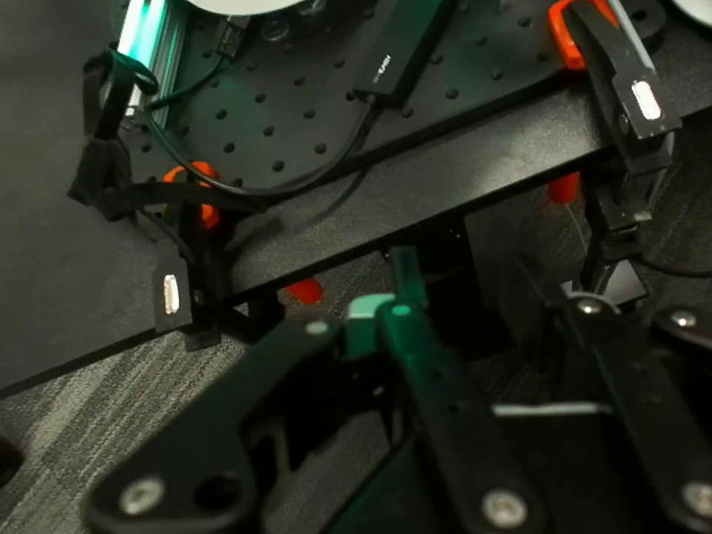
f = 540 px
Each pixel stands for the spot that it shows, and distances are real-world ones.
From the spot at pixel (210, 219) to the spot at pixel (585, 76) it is 260 mm.
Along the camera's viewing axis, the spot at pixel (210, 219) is 369 mm out.
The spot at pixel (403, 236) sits 355 mm from the camera.
